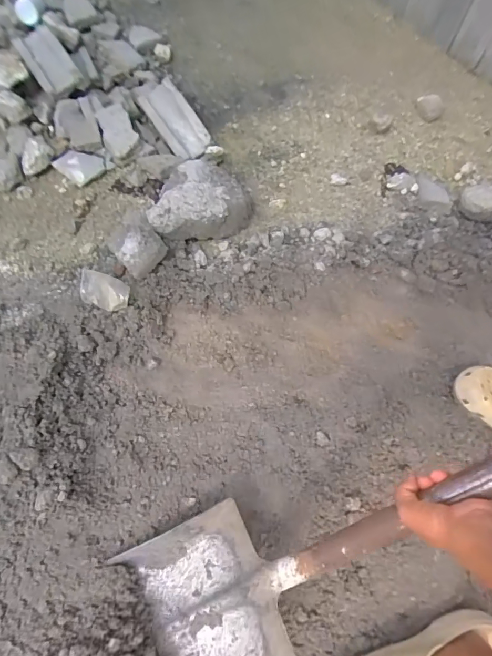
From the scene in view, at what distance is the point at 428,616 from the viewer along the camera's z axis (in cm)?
61.8

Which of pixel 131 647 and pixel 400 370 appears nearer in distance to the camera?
pixel 131 647

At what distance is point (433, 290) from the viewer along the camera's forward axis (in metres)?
0.860

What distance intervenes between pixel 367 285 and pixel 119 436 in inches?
22.94

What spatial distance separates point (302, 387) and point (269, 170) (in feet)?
1.825

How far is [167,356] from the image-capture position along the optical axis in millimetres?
791

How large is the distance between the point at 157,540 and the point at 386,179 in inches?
36.41

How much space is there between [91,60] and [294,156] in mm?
611

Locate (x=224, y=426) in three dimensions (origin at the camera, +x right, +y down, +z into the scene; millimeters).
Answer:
(-40, 181, 729)

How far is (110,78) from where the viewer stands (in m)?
1.070

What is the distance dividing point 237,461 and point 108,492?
0.219 meters

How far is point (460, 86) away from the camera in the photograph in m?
1.157

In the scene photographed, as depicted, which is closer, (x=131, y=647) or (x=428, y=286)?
(x=131, y=647)

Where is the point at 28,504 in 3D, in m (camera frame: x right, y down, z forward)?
(-0.333, 0.270, 0.607)

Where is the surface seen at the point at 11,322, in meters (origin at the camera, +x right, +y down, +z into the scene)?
(-0.455, -0.011, 0.771)

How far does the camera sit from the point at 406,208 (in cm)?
93.7

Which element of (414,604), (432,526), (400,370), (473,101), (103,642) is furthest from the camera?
(473,101)

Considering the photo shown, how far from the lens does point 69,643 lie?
551 millimetres

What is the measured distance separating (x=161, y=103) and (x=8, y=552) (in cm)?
98.9

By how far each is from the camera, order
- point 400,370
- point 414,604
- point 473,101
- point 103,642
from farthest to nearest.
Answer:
1. point 473,101
2. point 400,370
3. point 414,604
4. point 103,642

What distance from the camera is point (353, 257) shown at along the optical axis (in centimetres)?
85.6

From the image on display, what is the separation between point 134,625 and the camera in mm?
558
